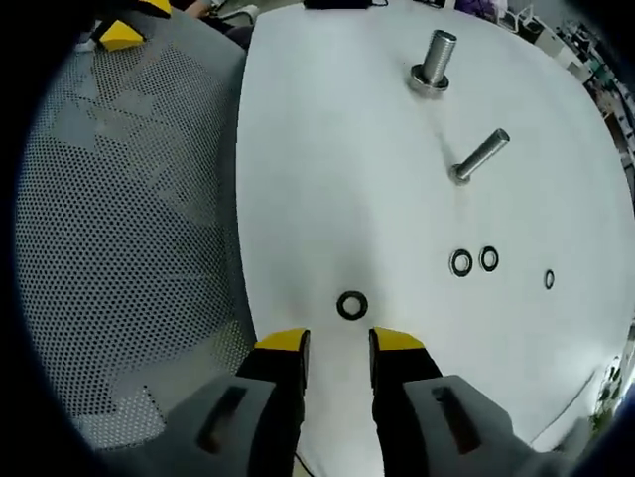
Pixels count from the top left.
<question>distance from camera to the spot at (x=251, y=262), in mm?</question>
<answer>Roughly 137 mm.</answer>
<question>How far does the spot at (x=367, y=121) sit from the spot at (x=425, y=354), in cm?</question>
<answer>Estimated: 15.5 cm.</answer>
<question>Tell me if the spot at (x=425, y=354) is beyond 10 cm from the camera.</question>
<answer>nope</answer>
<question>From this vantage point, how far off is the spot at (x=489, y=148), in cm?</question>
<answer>Somewhere near 8.5 cm.</answer>
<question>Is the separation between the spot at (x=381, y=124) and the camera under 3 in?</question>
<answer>nope</answer>
